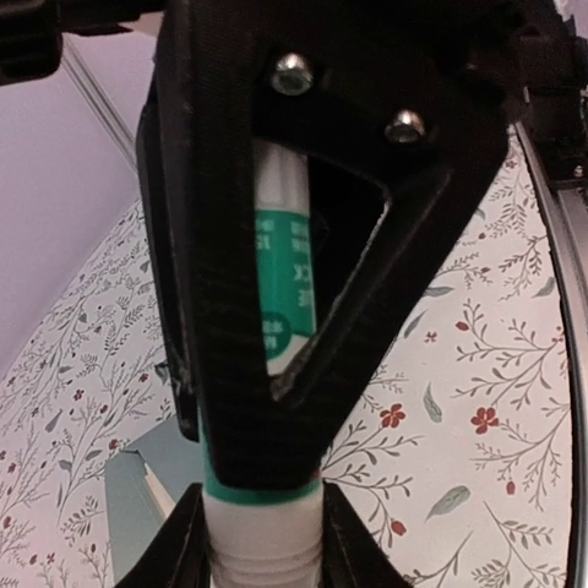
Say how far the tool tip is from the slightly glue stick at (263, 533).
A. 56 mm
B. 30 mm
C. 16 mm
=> B
